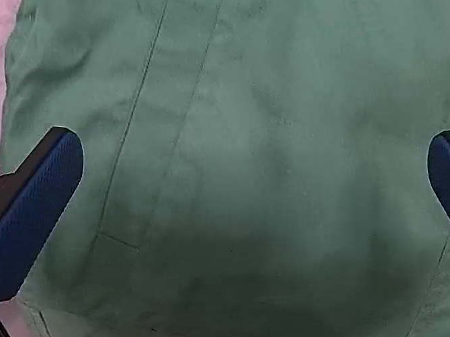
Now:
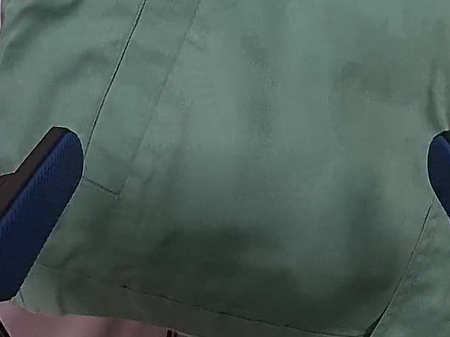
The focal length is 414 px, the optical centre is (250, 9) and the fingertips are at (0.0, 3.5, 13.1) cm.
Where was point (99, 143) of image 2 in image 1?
[117, 202]
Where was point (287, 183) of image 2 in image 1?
[305, 227]
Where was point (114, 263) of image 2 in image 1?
[140, 310]
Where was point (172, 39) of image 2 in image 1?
[181, 96]
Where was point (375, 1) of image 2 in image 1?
[385, 42]
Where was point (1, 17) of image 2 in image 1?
[5, 77]
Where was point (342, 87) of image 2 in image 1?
[356, 133]
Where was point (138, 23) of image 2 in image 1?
[144, 81]
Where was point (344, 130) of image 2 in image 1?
[359, 174]
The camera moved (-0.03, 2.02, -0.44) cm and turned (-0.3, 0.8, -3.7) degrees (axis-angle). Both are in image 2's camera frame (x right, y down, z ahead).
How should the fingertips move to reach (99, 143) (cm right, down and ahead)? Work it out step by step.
Same point in image 1: (117, 202)
Lens distortion: too large to triangulate
Estimated depth ≈ 16.4 cm
Right of the camera ≈ -6.5 cm
Down from the camera ≈ 5.8 cm
From the fingertips = (right, down, depth) − fingertips = (-6.5, 5.8, 16.4) − (0.0, 3.5, 13.1) = (-6.5, 2.3, 3.3) cm
Is that point where the fingertips would close? no
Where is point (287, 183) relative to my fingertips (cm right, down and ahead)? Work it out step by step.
Same point in image 1: (305, 227)
Lens distortion: too large to triangulate
Estimated depth ≈ 15.8 cm
Right of the camera ≈ 1.5 cm
Down from the camera ≈ 7.1 cm
From the fingertips = (right, down, depth) − fingertips = (1.5, 7.1, 15.8) − (0.0, 3.5, 13.1) = (1.5, 3.6, 2.7) cm
Is that point where the fingertips would close? no
